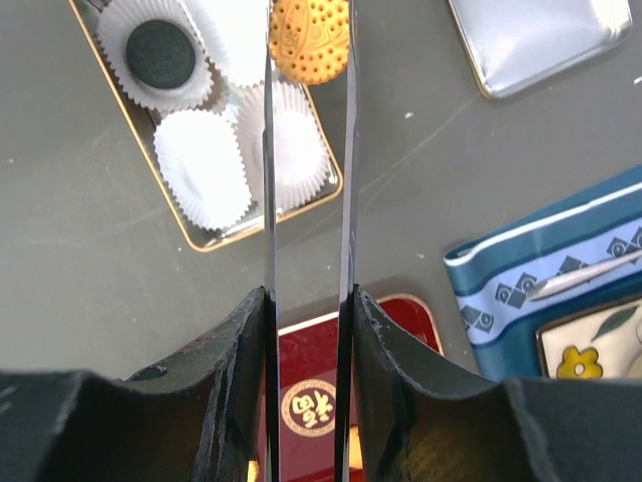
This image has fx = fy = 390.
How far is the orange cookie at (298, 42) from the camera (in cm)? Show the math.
Real size ≈ 4.0 cm
Opposite edges: (270, 42), (348, 42)
Apparent size = 348 - 270 = 78 px
Distance from the camera = focal length * real size / apparent size = 390 * 4.0 / 78 = 20.0 cm
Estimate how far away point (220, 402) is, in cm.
6.8
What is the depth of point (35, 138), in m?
0.296
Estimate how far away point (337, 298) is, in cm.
33.2
